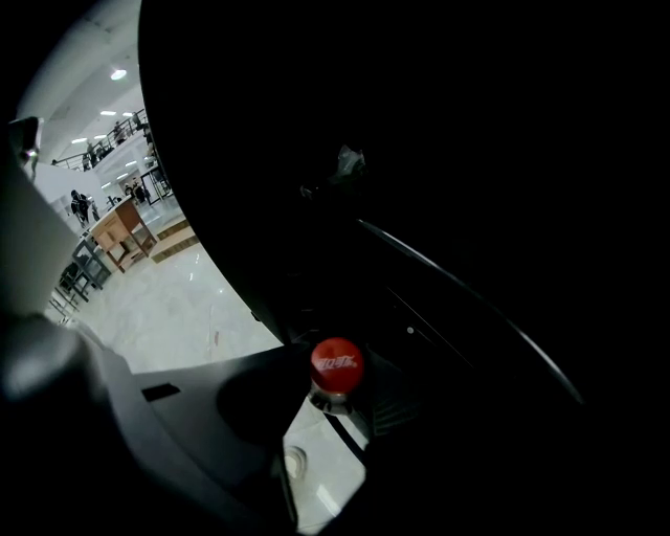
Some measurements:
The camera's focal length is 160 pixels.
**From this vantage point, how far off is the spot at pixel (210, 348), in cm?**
66.2 centimetres.

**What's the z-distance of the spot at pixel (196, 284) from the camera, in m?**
0.980 metres.

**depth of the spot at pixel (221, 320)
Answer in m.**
0.775 metres.

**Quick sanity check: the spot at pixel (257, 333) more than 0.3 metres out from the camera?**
Yes.

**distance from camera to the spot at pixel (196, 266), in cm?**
112.5 centimetres.

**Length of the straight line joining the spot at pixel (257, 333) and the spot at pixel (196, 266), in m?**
0.977 metres.

